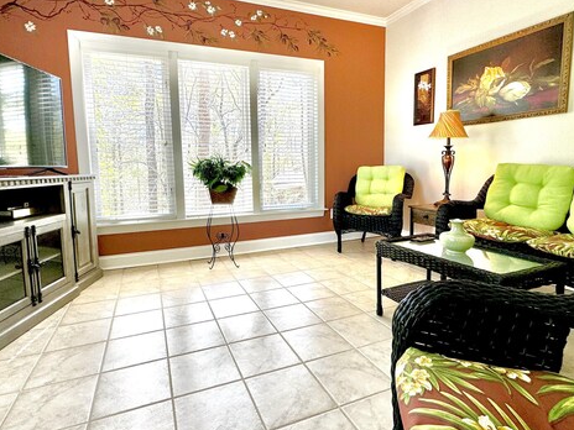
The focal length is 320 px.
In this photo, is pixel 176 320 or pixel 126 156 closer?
pixel 176 320

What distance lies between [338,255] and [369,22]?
2.77m

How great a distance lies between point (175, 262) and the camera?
3177mm

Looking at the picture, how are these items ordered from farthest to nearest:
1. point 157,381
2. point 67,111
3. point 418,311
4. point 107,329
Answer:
point 67,111, point 107,329, point 157,381, point 418,311

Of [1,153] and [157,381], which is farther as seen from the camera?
[1,153]

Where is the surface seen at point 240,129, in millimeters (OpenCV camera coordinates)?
(-496, -905, 3277)

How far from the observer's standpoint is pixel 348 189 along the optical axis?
3818 millimetres

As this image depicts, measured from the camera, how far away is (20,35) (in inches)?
95.0

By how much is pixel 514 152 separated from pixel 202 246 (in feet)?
9.75

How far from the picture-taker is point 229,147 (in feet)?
10.7

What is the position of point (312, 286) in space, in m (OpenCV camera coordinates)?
(0.19, 0.54, 2.53)

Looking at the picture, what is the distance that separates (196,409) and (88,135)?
2504 millimetres

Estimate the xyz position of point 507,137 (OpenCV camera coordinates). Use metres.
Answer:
(1.88, -0.67, 2.82)

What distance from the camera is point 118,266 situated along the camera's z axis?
2.98 m

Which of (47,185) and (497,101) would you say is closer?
(47,185)

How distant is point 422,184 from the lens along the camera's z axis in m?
3.66

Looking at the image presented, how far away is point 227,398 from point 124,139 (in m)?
2.46

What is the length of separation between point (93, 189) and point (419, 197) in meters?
3.33

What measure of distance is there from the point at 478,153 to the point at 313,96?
1.76 meters

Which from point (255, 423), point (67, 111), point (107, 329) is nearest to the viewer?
point (255, 423)

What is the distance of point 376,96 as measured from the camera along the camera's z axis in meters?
3.96

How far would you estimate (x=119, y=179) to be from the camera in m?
2.89

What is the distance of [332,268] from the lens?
2.95 m
